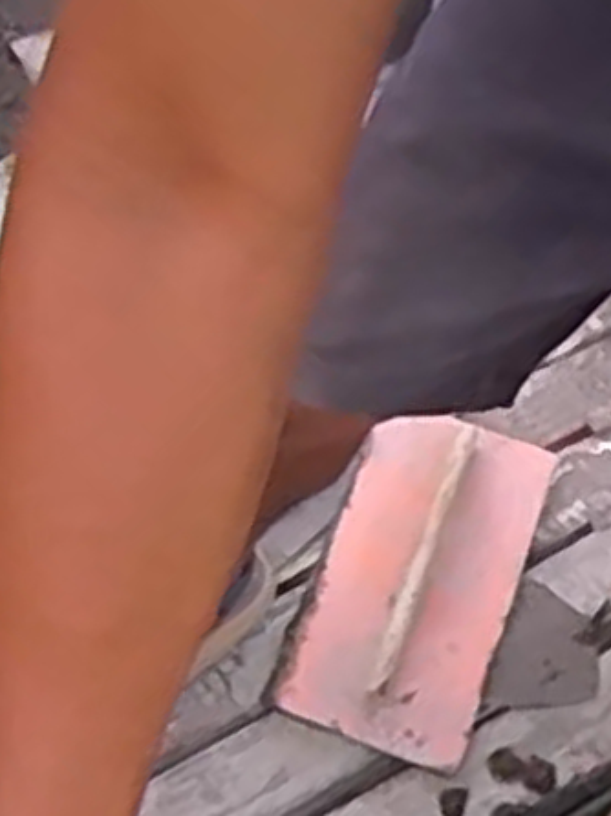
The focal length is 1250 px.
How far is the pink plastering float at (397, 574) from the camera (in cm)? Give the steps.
Edges: (469, 422), (363, 744)
True size ≈ 29.6 cm
Size in the image = sqrt((469 - 363)^2 + (744 - 422)^2) = 339 px
Distance from the camera = focal length * true size / size in the image = 1250 * 29.6 / 339 = 109.1 cm
